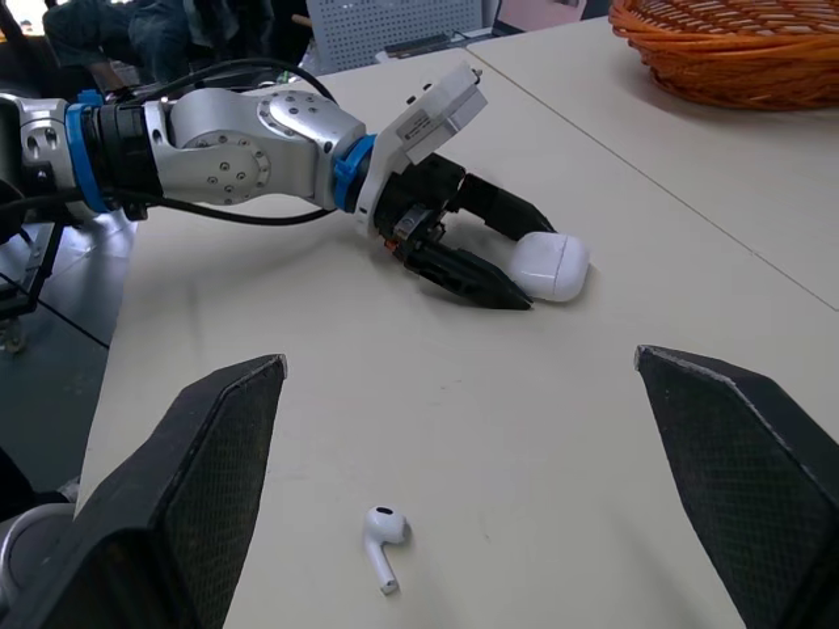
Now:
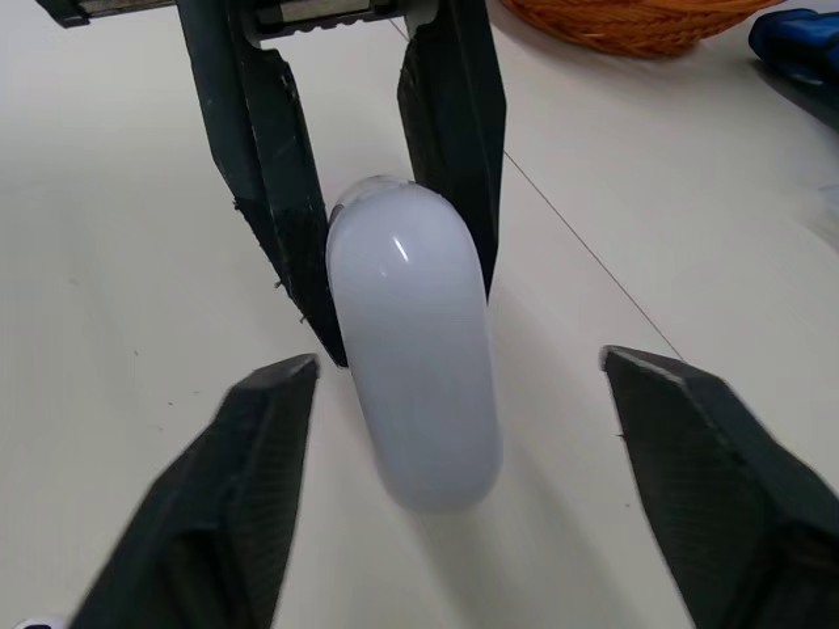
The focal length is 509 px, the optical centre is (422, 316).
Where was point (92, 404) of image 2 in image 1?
[385, 386]
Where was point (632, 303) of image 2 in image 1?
[830, 312]
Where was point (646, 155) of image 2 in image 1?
[830, 189]
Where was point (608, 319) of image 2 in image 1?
[805, 326]
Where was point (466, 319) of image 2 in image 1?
moved
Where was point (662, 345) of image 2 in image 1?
out of view
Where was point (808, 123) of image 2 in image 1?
out of view
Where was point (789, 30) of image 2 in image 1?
out of view
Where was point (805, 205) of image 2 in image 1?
out of view
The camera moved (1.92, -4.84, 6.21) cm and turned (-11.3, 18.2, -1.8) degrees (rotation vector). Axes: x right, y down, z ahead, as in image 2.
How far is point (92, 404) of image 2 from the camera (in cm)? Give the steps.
Same point in image 1: (385, 386)
Lens distortion: small
Without the rotation = (385, 386) rotated by (11.3, -18.2, 1.8) degrees = (212, 282)
Shift in y = 282 - 404 = -122 px
Pixels from centre = 282 - 316 = -34 px
Depth = (focal length * move down - pixels from centre * move ahead) / shift = (509 * (-4.84) - (-34) * 6.21) / (-122) = (-2463.56 - (-211.14)) / (-122) = -2252.42 / (-122) = 18.5 cm
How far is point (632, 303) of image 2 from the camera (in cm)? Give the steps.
Same point in image 1: (830, 312)
Lens distortion: small
Without the rotation = (830, 312) rotated by (11.3, -18.2, 1.8) degrees = (618, 227)
Shift in y = 227 - 303 = -76 px
Pixels from centre = 227 - 316 = -89 px
Depth = (focal length * move down - pixels from centre * move ahead) / shift = (509 * (-4.84) - (-89) * 6.21) / (-76) = (-2463.56 - (-552.69)) / (-76) = -1910.87 / (-76) = 25.1 cm
